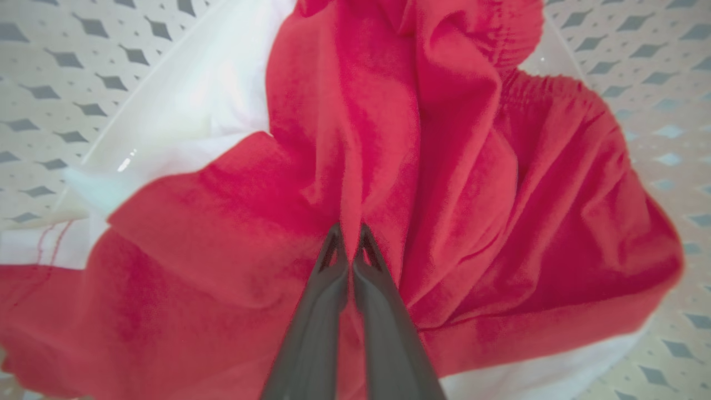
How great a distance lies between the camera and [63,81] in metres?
0.08

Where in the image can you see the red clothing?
[445,184]

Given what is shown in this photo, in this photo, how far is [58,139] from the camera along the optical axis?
9.8cm
